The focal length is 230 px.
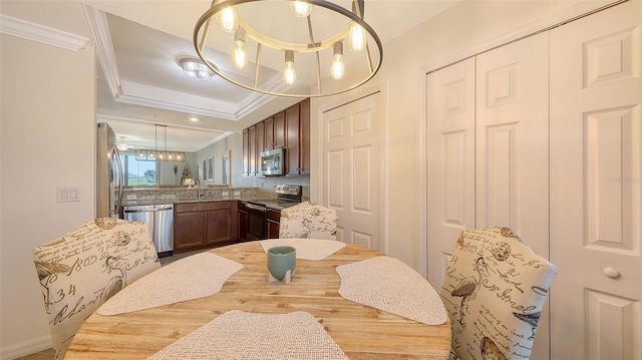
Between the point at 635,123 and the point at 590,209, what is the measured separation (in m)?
0.39

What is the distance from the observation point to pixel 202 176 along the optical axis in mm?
8195

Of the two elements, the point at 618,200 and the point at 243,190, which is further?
the point at 243,190

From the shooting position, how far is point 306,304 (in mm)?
771

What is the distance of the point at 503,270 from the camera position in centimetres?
78

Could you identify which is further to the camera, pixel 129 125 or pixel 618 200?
pixel 129 125

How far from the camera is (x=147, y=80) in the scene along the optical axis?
3.07 meters

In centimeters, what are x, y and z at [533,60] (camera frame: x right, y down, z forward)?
(111, -63, 122)

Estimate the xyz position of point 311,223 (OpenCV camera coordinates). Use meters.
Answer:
(-0.08, 0.35, 1.86)

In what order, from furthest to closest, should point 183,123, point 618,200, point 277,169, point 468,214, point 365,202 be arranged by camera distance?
1. point 183,123
2. point 277,169
3. point 365,202
4. point 468,214
5. point 618,200

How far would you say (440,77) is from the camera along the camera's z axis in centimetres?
161

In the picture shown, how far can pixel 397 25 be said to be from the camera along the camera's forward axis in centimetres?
174

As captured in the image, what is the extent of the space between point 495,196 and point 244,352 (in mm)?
1493

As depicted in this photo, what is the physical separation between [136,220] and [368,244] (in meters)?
3.33

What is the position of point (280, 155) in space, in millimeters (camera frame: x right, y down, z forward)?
(-600, -356, 3428)

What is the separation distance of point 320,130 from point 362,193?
0.92 meters

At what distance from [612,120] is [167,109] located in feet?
14.5

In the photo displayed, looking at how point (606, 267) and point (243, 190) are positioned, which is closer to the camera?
point (606, 267)

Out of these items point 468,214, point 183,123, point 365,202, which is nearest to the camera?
point 468,214

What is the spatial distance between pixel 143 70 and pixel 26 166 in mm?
1700

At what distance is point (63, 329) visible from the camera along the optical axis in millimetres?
797

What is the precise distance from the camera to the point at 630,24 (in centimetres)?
97

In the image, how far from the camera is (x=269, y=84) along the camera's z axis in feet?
9.87
